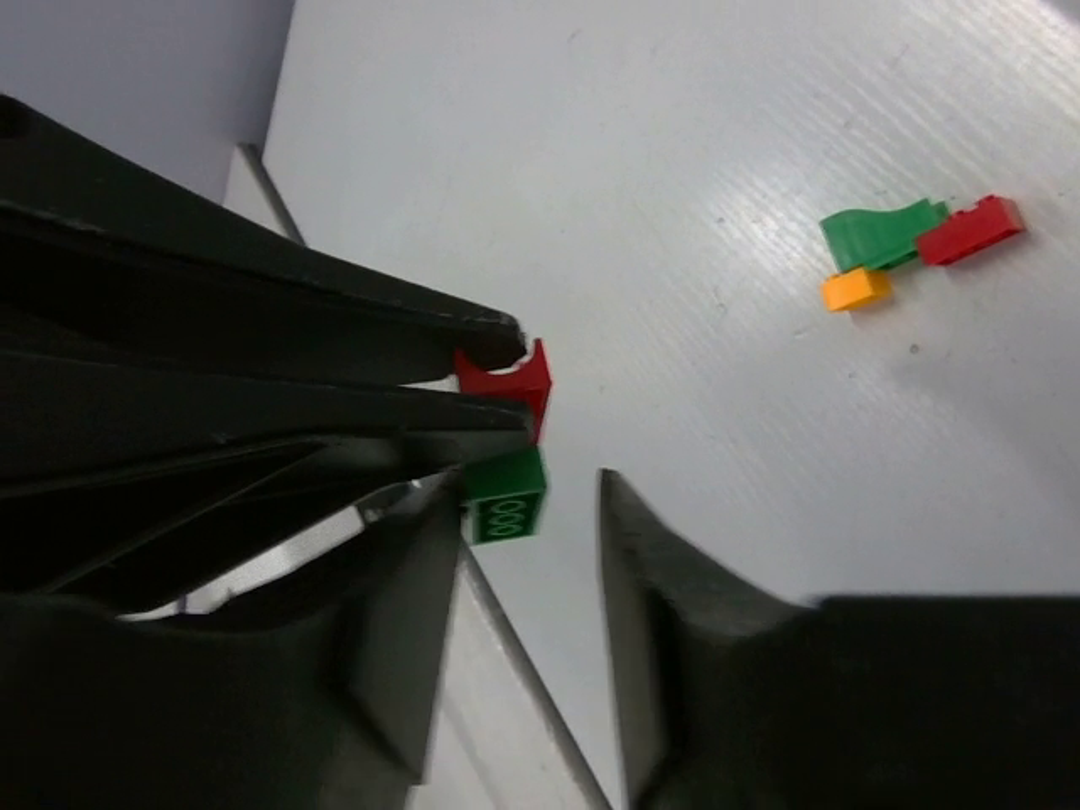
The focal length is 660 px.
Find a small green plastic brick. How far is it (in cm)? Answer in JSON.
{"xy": [874, 240], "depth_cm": 20.4}
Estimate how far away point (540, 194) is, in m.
0.33
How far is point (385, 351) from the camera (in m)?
0.11
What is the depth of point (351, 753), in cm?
6.9
